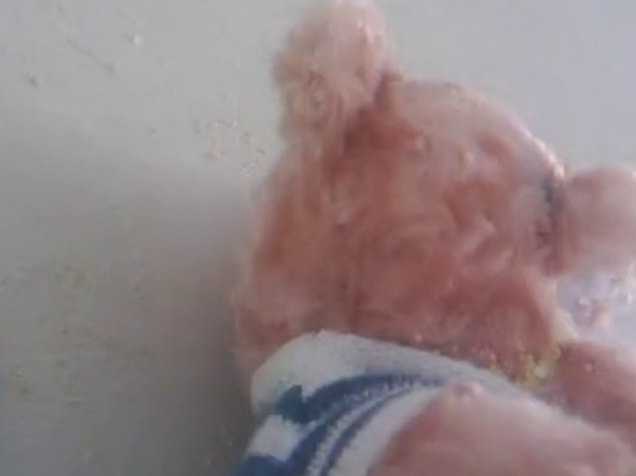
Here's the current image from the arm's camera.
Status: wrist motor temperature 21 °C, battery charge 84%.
**Guess how far point column 545, row 182 is from the lens. (in metres)**
0.231

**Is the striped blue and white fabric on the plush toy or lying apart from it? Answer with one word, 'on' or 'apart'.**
On

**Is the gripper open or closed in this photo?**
Can't tell, no gripper visible

**The bear at pixel column 428, row 225 — depth (metres)?**
0.207

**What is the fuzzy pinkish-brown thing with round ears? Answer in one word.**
Bear

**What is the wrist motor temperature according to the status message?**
The wrist motor temperature is 21 °C.

